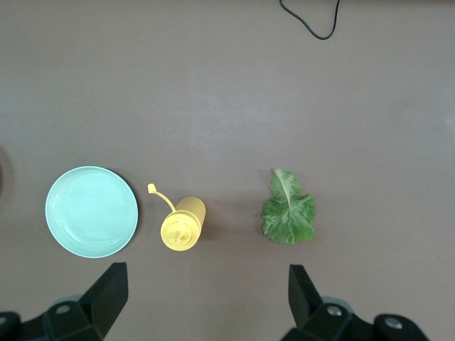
[request] From the camera's spot, on which side of the leaf should I tell someone to look for the yellow bottle at pixel (182, 226), right or left?
[reply] Left.
[request] Scanning the photo from the right edge inward, does the leaf show up earlier than the yellow bottle at pixel (182, 226)?
[reply] Yes.
